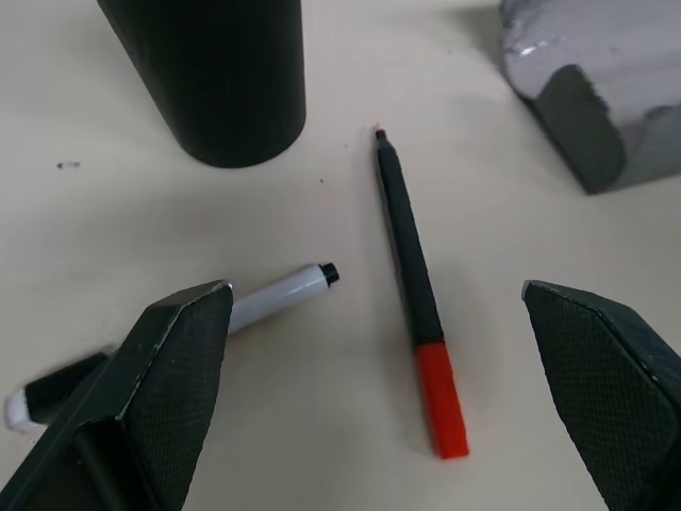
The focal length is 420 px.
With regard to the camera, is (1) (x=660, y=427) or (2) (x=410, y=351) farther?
(2) (x=410, y=351)

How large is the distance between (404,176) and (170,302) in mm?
123

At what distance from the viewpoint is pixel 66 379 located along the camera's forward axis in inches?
4.75

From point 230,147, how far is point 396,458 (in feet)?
0.429

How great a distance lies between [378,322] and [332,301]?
1.8cm

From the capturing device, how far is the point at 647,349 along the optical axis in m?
0.065

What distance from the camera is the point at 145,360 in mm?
63

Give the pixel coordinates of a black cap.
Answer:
(66, 388)

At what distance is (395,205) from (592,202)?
83 mm

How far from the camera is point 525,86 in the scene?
0.667ft

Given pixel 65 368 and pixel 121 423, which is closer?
pixel 121 423

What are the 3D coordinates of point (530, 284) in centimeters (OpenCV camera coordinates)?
(4.4, 0.7, 9.8)

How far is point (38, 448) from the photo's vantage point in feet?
0.175

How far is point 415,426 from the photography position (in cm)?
12.9

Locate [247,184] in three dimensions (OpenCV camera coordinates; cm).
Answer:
(-4.0, -3.1, 17.8)

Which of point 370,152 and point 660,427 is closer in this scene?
point 660,427

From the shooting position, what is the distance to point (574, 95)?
17.5 centimetres

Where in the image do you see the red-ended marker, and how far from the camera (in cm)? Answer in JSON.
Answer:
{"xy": [414, 289], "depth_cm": 14.5}

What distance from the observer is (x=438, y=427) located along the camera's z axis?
4.83 inches
